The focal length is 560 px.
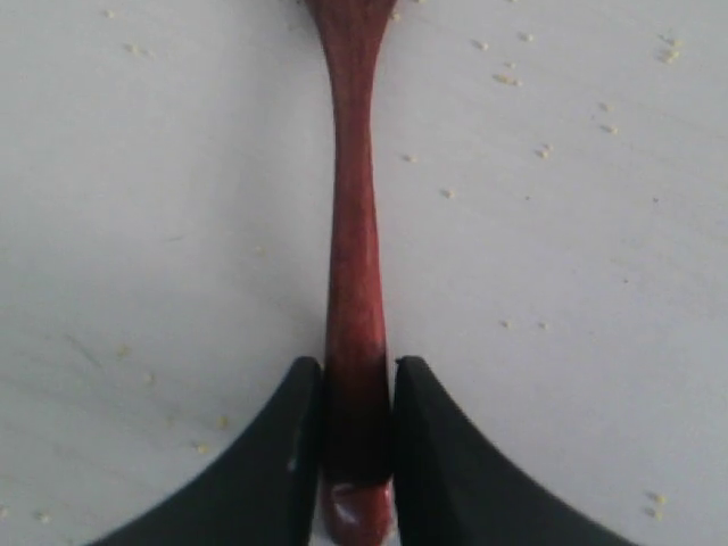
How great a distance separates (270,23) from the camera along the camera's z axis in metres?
0.15

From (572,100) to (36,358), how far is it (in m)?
0.14

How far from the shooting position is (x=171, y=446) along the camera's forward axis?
0.414ft

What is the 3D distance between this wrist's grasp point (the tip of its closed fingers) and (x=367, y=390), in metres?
0.01

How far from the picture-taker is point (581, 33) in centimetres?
15.0

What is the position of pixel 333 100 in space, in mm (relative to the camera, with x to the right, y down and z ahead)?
(-6, -35, 131)

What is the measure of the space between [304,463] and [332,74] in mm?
88

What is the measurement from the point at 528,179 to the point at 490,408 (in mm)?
57

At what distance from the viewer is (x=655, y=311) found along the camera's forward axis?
0.445 ft

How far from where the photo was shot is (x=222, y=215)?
13.7cm

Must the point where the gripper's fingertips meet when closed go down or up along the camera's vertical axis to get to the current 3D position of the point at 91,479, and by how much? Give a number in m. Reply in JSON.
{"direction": "down", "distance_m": 0.019}

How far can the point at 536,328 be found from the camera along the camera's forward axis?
13.4 cm

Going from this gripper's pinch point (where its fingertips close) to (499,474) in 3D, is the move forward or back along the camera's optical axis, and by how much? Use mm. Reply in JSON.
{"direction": "back", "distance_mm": 44}

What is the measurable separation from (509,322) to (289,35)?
0.301 ft

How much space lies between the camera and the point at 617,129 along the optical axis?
14.5 cm

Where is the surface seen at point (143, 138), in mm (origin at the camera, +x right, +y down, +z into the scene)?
(-54, -28, 140)

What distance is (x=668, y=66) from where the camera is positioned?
0.487 ft

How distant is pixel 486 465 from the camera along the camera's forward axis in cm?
7.8

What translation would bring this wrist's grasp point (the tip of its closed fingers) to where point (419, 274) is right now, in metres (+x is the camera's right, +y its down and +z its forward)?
(0.015, -0.026, 0.015)

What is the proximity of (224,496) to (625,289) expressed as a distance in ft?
0.35

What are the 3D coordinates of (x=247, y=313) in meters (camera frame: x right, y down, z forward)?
(-0.027, 0.015, 0.132)

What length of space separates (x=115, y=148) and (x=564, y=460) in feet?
0.43
